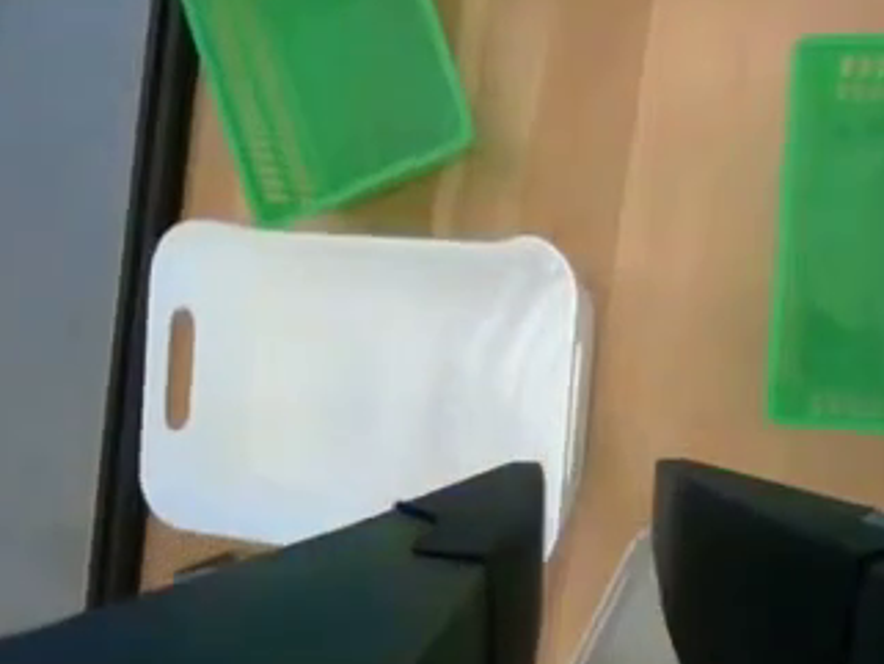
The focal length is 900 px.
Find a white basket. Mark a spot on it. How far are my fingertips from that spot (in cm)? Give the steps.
Where the fingertips would meet: pixel (594, 516), depth ≈ 11.0 cm
White basket: pixel (356, 381), depth ≈ 42.1 cm
Forward = object depth - fingertip depth = 42.1 - 11.0 = 31.1 cm
Right of the fingertips ≈ -8.3 cm
Down from the fingertips ≈ -0.9 cm
Total distance = √(forward² + right² + down²) = √(31.1² + (-8.3)² + (-0.9)²) = 32.2 cm
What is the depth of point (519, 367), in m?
0.392
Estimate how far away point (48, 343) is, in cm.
136.7
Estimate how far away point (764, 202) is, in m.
0.380
